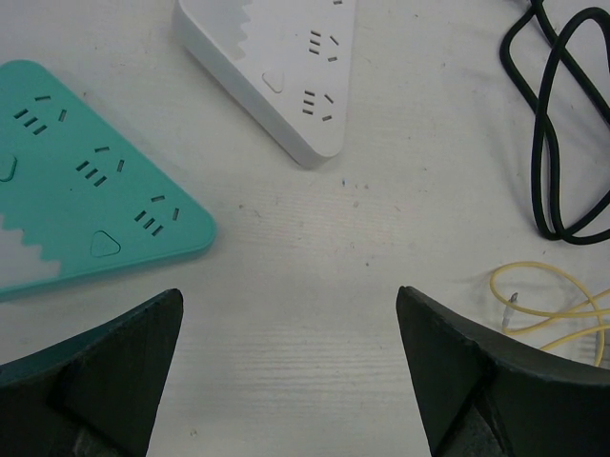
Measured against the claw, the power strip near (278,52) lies left.
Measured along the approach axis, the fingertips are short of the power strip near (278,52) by 6 in.
